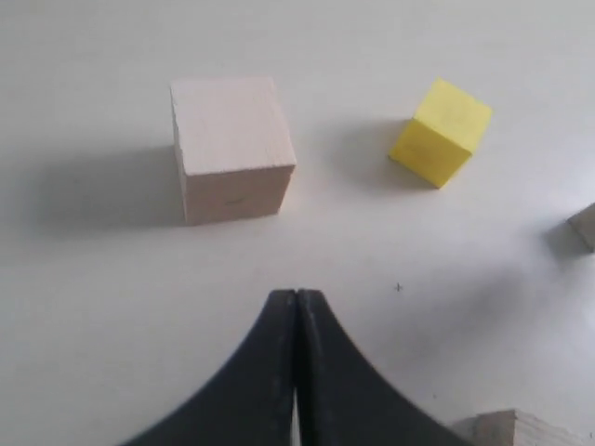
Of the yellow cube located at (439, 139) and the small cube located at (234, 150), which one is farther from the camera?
The yellow cube.

